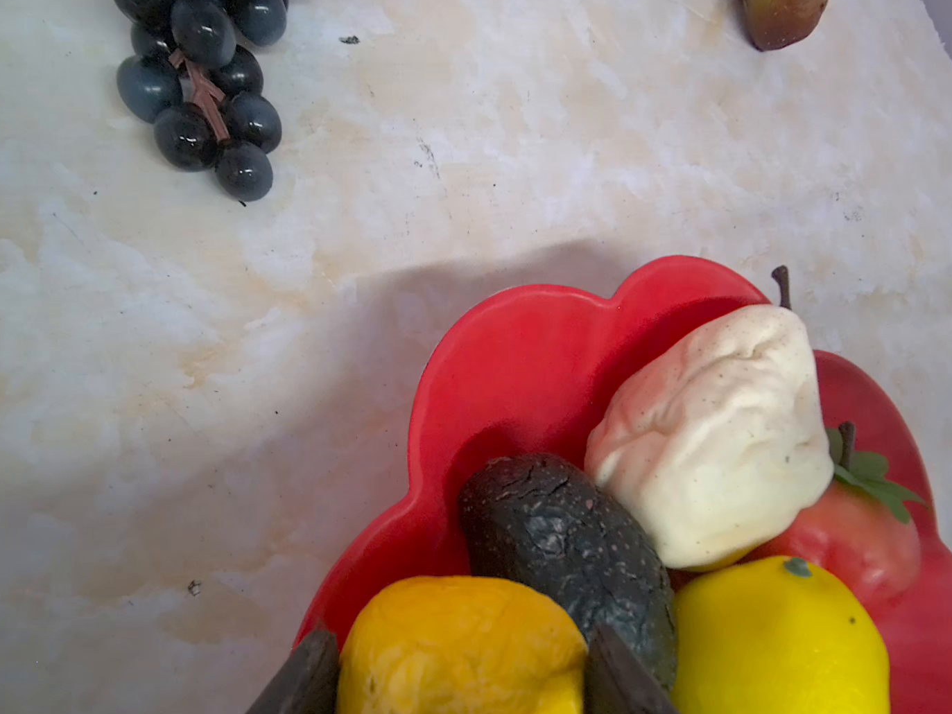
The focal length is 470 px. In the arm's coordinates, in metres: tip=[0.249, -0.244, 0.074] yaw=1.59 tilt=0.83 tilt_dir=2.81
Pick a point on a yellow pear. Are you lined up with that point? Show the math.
Yellow pear: at (453, 701)
Spot straight below the gripper: (454, 657)
Error right in the picture ≈ -0.007 m
Error up in the picture ≈ -0.002 m
Picture right, in the arm's axes = (cos(yaw), sin(yaw)) = (cos(1.59), sin(1.59)) = (-0.019, 1.000)
Picture up, in the arm's axes = (-sin(yaw), cos(yaw)) = (-1.000, -0.019)
Move = error right · picture right + error up · picture up = -0.007 · (-0.019, 1.000) + (-0.002) · (-1.000, -0.019) = (0.002, -0.007) m
Goal = tip + move = (0.249, -0.244) + (0.002, -0.007) = (0.251, -0.251) m
Distance to move = √(0.002² + (-0.007)²) = 0.007 m
Lined up (within 0.02 m)? 0.007 < 0.02, so yes
